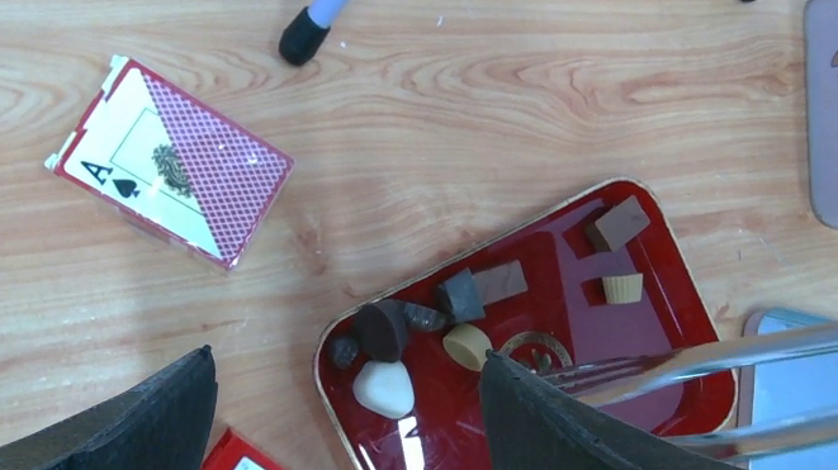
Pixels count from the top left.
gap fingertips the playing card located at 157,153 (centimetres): 16.0
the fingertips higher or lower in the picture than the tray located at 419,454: higher
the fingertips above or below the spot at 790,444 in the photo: above
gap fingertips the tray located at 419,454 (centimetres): 16.4
